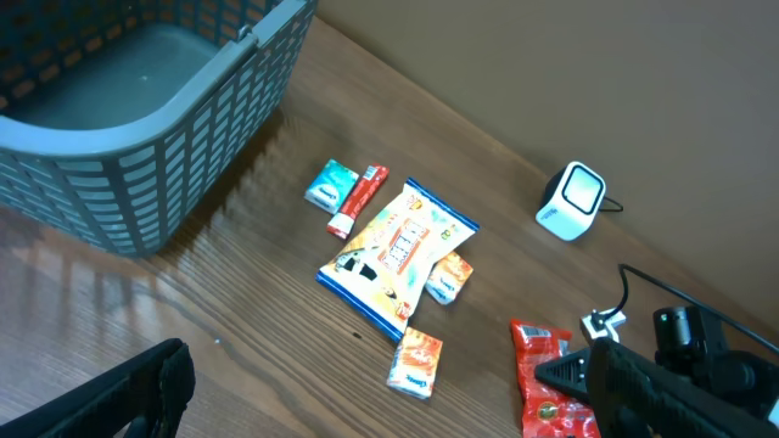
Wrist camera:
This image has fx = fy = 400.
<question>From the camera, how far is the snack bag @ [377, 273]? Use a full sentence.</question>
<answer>The camera is separated from the snack bag @ [377, 273] by 538 millimetres.</answer>
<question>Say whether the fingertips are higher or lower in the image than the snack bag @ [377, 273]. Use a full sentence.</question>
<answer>The fingertips are lower in the image.</answer>
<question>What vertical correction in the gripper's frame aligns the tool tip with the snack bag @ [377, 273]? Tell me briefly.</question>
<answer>The gripper should go 229 millimetres down.</answer>
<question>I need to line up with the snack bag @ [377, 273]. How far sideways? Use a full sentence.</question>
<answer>The horizontal offset in the image from the tool tip to the snack bag @ [377, 273] is 16 millimetres left.</answer>
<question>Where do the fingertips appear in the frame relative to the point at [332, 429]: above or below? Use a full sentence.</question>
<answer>The fingertips appear above the point at [332, 429] in the frame.</answer>
